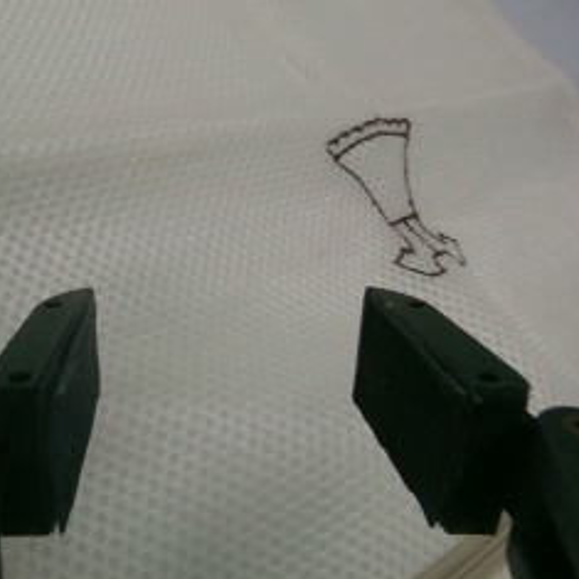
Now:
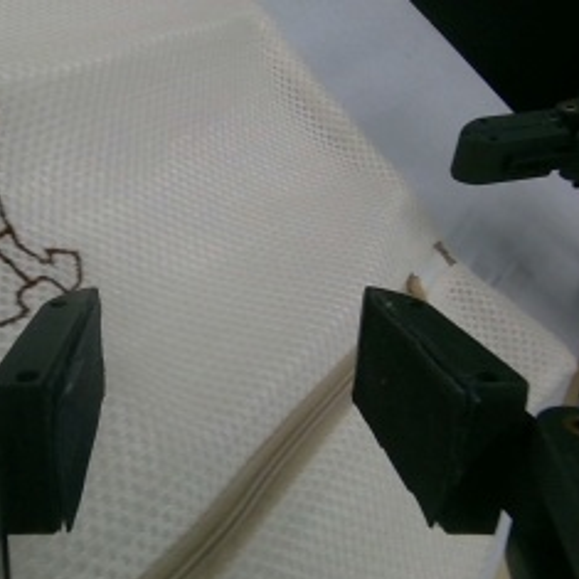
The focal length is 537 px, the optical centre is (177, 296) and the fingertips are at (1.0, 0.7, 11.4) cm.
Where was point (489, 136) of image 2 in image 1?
out of view
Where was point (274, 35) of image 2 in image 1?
out of view
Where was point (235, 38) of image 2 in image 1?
[552, 100]
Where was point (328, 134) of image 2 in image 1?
out of view
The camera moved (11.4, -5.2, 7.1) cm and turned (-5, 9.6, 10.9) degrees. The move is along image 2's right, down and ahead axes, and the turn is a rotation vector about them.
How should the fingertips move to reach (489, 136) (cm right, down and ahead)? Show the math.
Match in image 1: out of view, so can't triangulate
Depth ≈ 22.2 cm
Right of the camera = (x - centre x) · depth / focal length = (489 - 177) · 22.2 / 537 = 12.9 cm
Down from the camera = (y - centre y) · depth / focal length = (136 - 296) · 22.2 / 537 = -6.6 cm
Offset = (right, down, depth) - fingertips = (12.9, -6.6, 22.2) - (1.0, 0.7, 11.4) = (11.9, -7.3, 10.8) cm
Between the fingers? no
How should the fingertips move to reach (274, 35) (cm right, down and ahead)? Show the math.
Match in image 1: out of view, so can't triangulate
Depth ≈ 28.3 cm
Right of the camera = (x - centre x) · depth / focal length = (274 - 177) · 28.3 / 537 = 5.1 cm
Down from the camera = (y - centre y) · depth / focal length = (35 - 296) · 28.3 / 537 = -13.8 cm
Offset = (right, down, depth) - fingertips = (5.1, -13.8, 28.3) - (1.0, 0.7, 11.4) = (4.1, -14.5, 16.9) cm
Between the fingers? no
